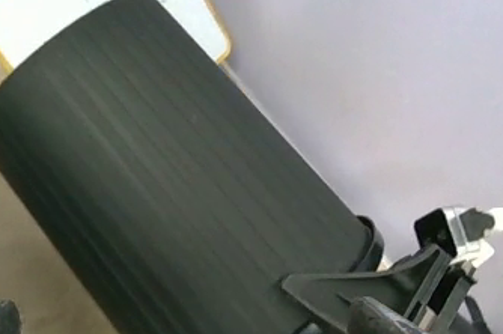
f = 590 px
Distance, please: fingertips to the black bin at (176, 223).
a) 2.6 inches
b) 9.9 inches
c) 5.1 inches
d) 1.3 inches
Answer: b)
